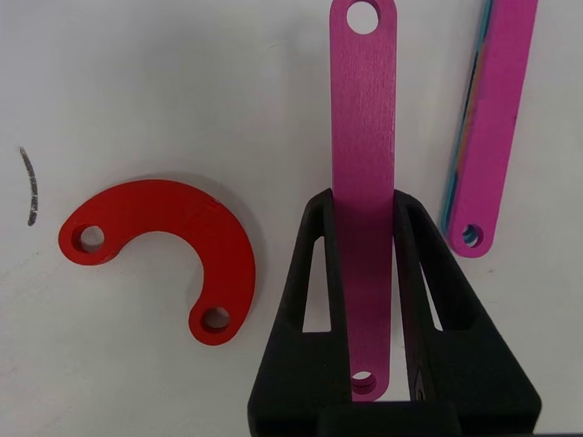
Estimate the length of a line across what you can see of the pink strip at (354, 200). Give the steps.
Real span ~ 1.7 cm
Endpoints: (333, 200), (392, 200)
Apparent span = 392 - 333 = 59 px
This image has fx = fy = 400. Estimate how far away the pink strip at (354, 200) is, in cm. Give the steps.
Depth = focal length * real span / apparent span = 400 * 1.7 / 59 = 11.5 cm
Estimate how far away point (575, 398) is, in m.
0.181
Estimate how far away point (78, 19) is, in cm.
14.4
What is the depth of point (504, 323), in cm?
17.5
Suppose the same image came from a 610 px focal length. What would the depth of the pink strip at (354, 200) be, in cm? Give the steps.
Depth = focal length * real span / apparent span = 610 * 1.7 / 59 = 17.6 cm
